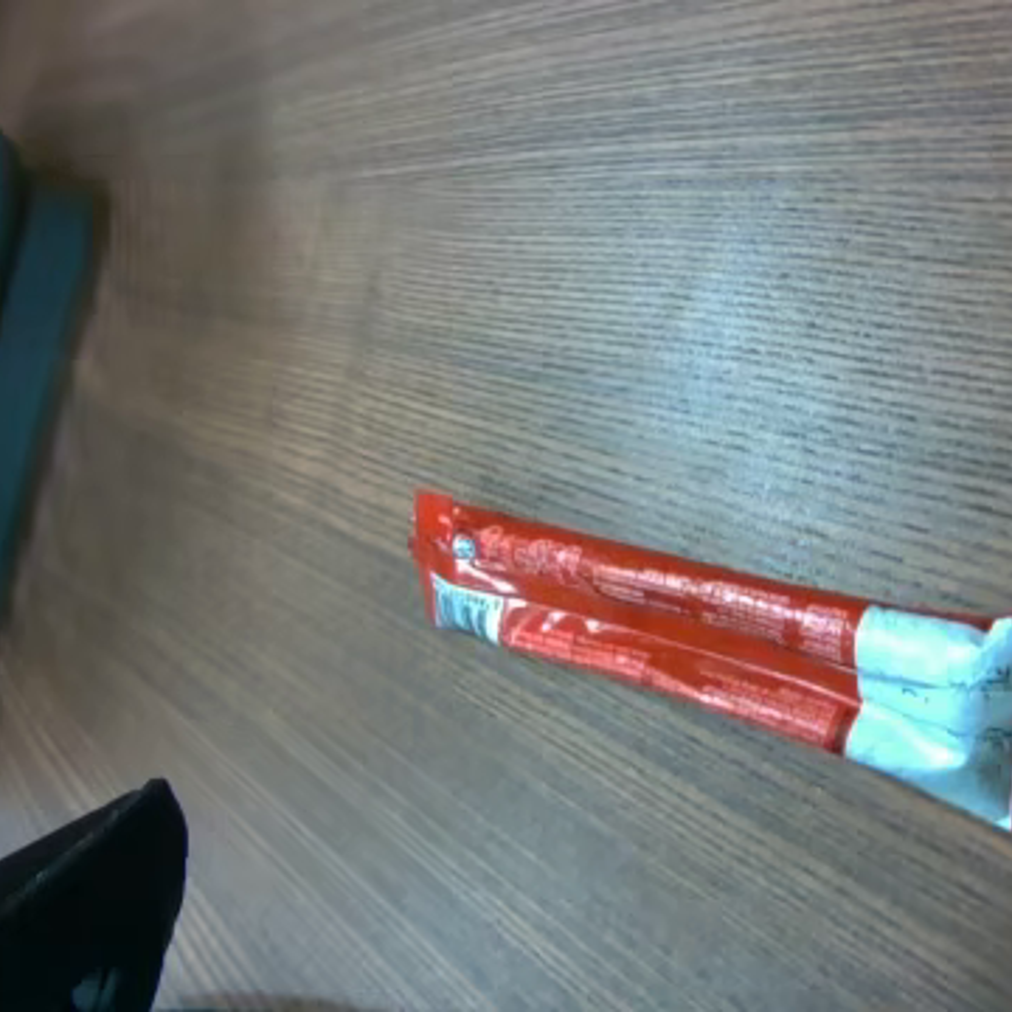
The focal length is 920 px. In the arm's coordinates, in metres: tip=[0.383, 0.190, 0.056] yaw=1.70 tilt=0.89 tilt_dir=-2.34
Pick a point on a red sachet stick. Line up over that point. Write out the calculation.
Red sachet stick: pixel (749, 645)
Going straight down, the gripper lands at: (882, 794)
Gap right in the image ≈ -0.016 m
Gap up in the image ≈ 0.024 m
Image right, in the arm's axes = (cos(yaw), sin(yaw)) = (cos(1.70), sin(1.70)) = (-0.129, 0.992)
Image up, in the arm's axes = (-sin(yaw), cos(yaw)) = (-0.992, -0.129)
Move = gap right × image right + gap up × image up = -0.016 × (-0.129, 0.992) + 0.024 × (-0.992, -0.129) = (-0.022, -0.019) m
New position = tip + move = (0.383, 0.190) + (-0.022, -0.019) = (0.361, 0.171) m
Length of the move = √((-0.022)² + (-0.019)²) = 0.029 m
Lined up before moving (within 0.02 m)? 0.029 ≥ 0.02, so no
